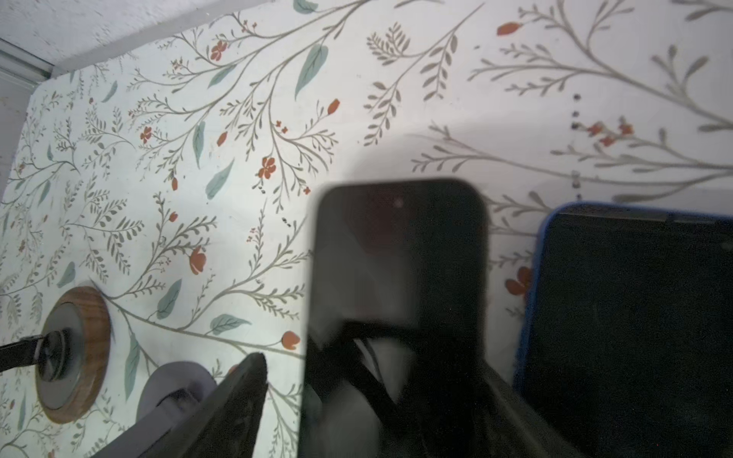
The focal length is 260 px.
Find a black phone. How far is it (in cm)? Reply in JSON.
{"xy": [395, 315], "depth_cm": 10.4}
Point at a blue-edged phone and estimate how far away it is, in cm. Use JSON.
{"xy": [624, 357], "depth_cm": 7.5}
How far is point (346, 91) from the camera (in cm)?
14.1
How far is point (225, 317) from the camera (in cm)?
15.0
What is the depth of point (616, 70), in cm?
9.4
